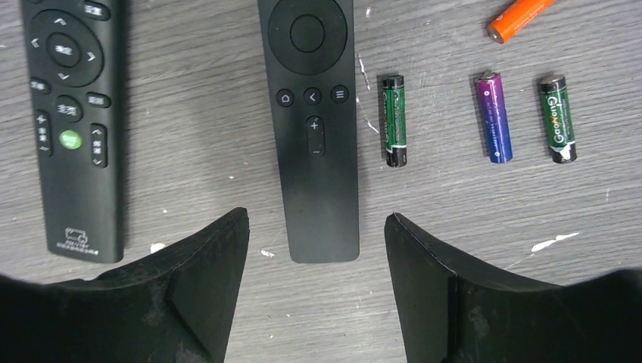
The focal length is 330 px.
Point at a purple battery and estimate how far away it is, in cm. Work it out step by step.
Position in the image: (493, 117)
Endpoints: (486, 71), (500, 163)
Size in the image = √((500 − 486)² + (163 − 71)²) = 93 px
True size ≈ 4.4 cm
Depth = focal length × true size / size in the image = 330 × 4.4 / 93 = 15.6 cm
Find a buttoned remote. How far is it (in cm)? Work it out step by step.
Position in the image: (72, 128)
Endpoints: (35, 133), (118, 128)
Size in the image = √((118 − 35)² + (133 − 128)²) = 83 px
True size ≈ 3.8 cm
Depth = focal length × true size / size in the image = 330 × 3.8 / 83 = 15.1 cm
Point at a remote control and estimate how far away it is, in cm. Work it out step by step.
Position in the image: (316, 136)
Endpoints: (274, 132), (356, 129)
Size in the image = √((356 − 274)² + (132 − 129)²) = 82 px
True size ≈ 3.7 cm
Depth = focal length × true size / size in the image = 330 × 3.7 / 82 = 14.9 cm
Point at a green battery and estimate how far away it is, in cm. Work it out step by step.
Position in the image: (394, 121)
Endpoints: (392, 76), (396, 166)
Size in the image = √((396 − 392)² + (166 − 76)²) = 90 px
True size ≈ 4.2 cm
Depth = focal length × true size / size in the image = 330 × 4.2 / 90 = 15.4 cm
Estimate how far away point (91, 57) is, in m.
0.14
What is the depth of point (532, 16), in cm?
13.3
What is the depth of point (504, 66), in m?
0.15
